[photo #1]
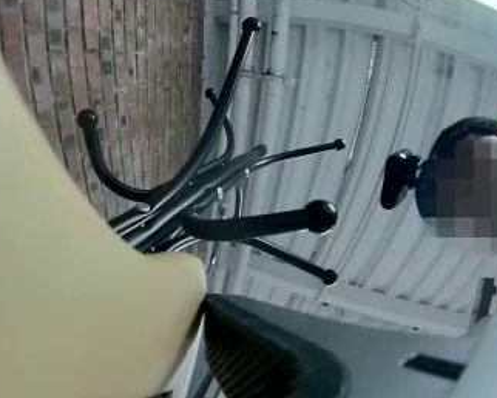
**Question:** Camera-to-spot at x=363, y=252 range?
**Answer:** 1.90 meters.

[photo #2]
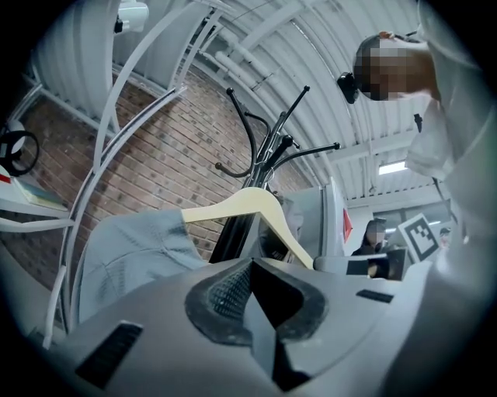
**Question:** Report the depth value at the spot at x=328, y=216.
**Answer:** Close to 0.38 meters.

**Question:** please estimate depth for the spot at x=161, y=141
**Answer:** It's about 0.56 meters away.

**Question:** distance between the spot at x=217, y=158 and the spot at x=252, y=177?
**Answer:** It's about 0.61 meters.

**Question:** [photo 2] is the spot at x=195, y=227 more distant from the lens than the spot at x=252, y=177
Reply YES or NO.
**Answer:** YES.

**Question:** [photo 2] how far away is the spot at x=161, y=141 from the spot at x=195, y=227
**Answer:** About 0.55 meters.

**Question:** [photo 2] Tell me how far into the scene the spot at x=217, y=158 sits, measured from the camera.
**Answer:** I'd say 0.80 meters.

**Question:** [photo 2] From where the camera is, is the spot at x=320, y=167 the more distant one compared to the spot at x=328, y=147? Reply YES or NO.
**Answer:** YES.

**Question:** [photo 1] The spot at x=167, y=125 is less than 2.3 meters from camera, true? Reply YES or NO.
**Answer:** YES.

